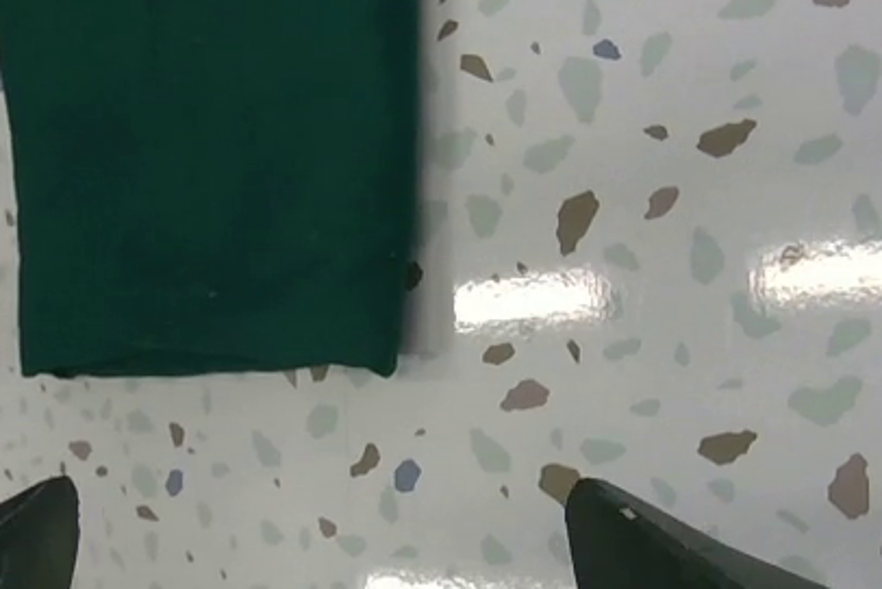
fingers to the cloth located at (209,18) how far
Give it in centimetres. 30.8 centimetres
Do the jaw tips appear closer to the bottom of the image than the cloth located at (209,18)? yes
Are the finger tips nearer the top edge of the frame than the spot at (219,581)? yes
